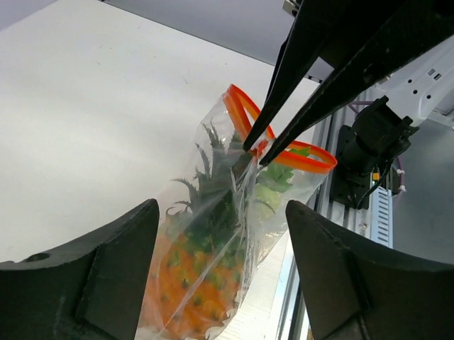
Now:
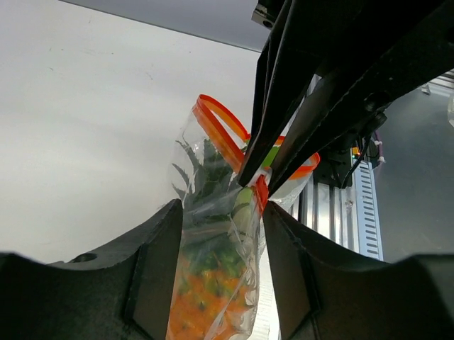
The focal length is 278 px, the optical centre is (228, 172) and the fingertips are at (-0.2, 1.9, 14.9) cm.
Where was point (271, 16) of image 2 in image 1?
[298, 5]
